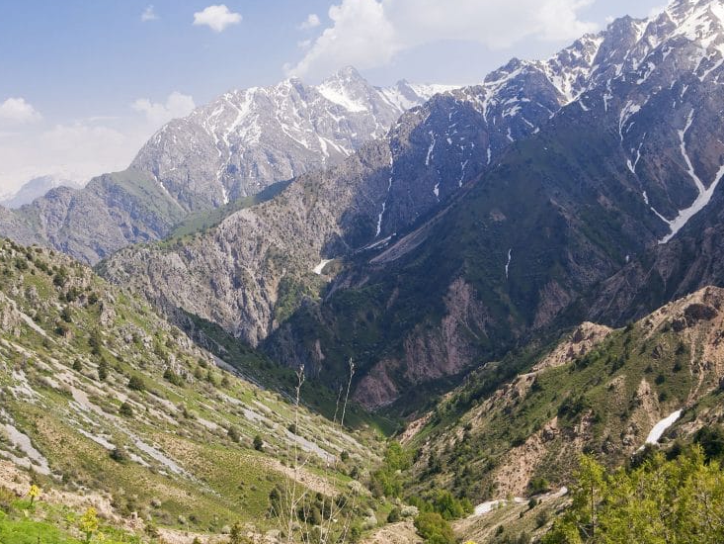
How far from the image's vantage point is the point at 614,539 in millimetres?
29910

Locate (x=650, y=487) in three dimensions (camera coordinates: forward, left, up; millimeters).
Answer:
(33648, -17392, -13105)

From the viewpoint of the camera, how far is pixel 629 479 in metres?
35.2

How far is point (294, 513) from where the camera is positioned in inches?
289

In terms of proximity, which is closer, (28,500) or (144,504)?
(28,500)

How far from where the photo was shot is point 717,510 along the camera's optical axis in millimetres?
27044

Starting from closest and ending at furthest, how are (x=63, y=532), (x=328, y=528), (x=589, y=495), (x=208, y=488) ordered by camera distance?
(x=328, y=528) → (x=63, y=532) → (x=589, y=495) → (x=208, y=488)

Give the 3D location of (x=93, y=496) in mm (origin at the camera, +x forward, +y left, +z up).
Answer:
(51470, 27446, -22753)

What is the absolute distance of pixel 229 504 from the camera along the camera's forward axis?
7539cm

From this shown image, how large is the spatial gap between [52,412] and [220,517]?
30.1 meters

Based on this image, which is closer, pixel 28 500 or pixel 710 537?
pixel 710 537

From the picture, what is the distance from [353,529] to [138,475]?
3240cm

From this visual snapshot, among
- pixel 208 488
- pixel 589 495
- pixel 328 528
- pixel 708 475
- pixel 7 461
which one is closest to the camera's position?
pixel 328 528

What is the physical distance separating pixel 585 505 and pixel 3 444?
6247 cm

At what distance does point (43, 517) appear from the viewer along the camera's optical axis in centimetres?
3141

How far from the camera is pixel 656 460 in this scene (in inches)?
1505

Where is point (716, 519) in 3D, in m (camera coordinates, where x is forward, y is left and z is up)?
(27.21, -17.16, -12.10)

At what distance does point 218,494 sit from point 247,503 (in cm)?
459

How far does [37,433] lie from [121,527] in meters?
35.3

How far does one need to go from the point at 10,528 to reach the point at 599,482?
109ft

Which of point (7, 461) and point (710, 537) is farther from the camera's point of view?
point (7, 461)

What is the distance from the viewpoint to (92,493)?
5523cm

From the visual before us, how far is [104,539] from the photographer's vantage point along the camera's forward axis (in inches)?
1040
